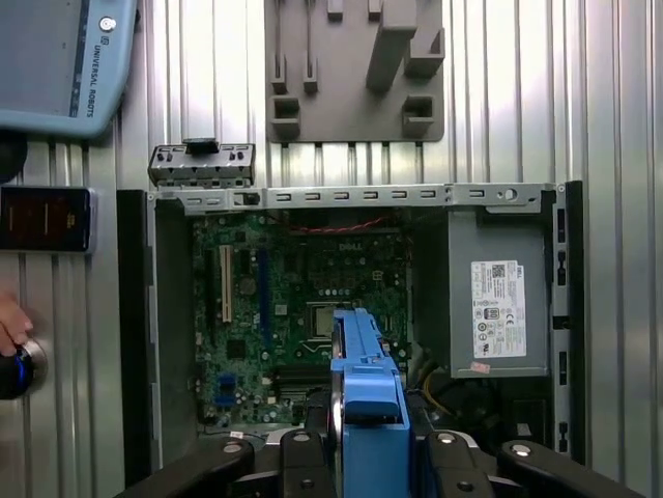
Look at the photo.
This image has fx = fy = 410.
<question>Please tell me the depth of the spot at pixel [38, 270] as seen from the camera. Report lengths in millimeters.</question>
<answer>482 millimeters.</answer>
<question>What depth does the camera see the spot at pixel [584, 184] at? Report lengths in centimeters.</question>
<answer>48.5 centimeters.</answer>
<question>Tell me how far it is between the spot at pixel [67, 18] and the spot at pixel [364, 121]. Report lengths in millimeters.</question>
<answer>347 millimeters.</answer>
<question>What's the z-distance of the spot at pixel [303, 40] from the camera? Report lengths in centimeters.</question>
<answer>47.3 centimeters.</answer>
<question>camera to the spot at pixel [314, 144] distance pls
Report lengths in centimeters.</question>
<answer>48.4 centimeters.</answer>
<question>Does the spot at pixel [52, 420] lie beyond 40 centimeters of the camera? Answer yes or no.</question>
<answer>Yes.</answer>
